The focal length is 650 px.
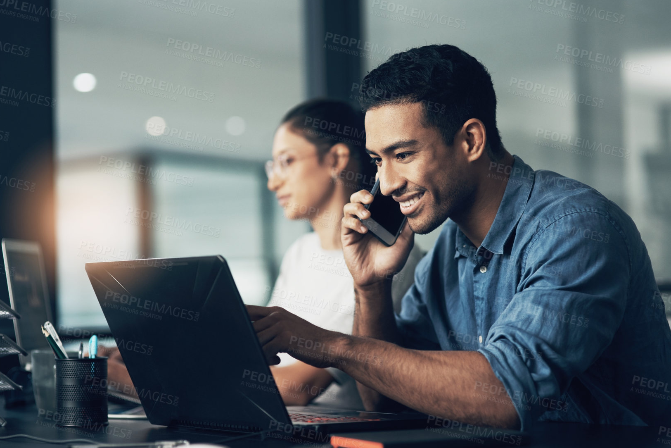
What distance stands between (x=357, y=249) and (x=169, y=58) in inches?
61.4

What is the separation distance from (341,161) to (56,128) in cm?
106

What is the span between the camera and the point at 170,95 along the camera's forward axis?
2.68 metres

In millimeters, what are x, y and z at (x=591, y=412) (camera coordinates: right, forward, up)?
(490, 1239, -360)

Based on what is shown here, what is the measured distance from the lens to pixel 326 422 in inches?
39.6

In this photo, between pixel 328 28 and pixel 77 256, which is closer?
pixel 77 256

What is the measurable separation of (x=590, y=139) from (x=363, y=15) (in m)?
1.17

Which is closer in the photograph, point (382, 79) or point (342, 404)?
point (382, 79)

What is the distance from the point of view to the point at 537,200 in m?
1.30

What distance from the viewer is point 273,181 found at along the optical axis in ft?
6.97

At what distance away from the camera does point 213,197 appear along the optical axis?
9.19 feet

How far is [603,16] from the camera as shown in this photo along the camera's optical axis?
2441 millimetres

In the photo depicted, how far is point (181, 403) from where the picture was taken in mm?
1047

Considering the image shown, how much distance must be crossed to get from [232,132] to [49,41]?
33.9 inches

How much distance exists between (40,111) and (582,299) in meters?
1.93

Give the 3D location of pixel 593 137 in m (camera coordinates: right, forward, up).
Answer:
(0.98, 2.44, 0.33)

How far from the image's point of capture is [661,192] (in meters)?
2.31

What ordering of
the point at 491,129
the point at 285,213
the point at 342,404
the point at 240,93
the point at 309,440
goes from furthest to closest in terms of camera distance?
the point at 240,93 > the point at 285,213 > the point at 342,404 > the point at 491,129 > the point at 309,440

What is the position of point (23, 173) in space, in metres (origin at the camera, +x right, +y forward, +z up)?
(-1.06, 2.18, 0.17)

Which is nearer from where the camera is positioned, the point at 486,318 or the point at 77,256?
the point at 486,318

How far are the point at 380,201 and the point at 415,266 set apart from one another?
373mm

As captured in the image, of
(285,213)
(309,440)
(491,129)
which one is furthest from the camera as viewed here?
(285,213)

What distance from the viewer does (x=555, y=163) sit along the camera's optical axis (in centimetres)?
253
